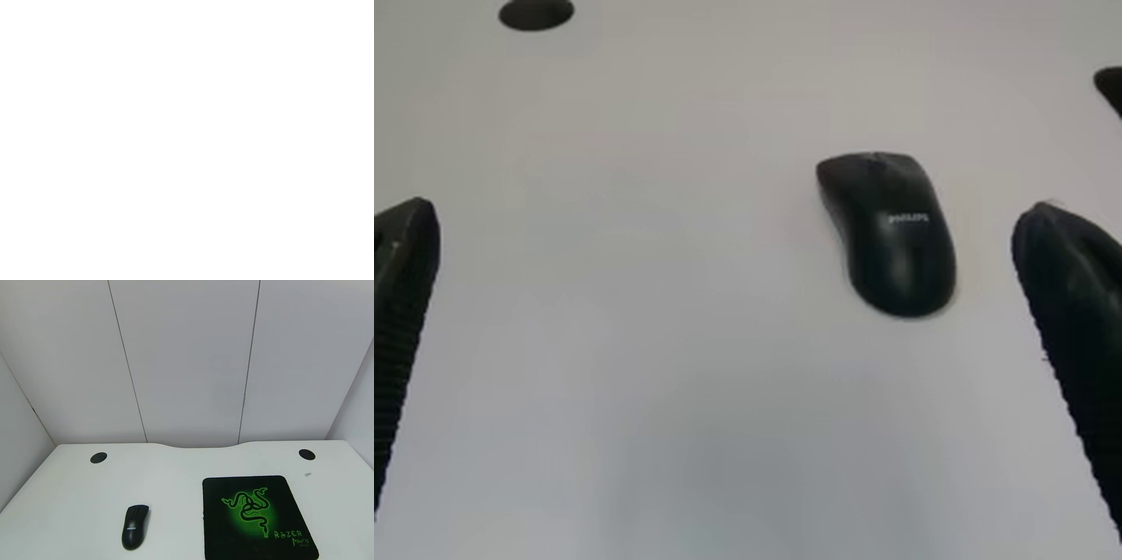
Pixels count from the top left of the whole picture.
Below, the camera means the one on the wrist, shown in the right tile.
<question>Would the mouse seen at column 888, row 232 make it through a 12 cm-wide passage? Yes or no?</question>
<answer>Yes</answer>
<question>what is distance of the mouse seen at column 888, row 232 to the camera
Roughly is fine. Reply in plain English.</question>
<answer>The mouse seen at column 888, row 232 lies at roughly 39 cm from the camera.</answer>
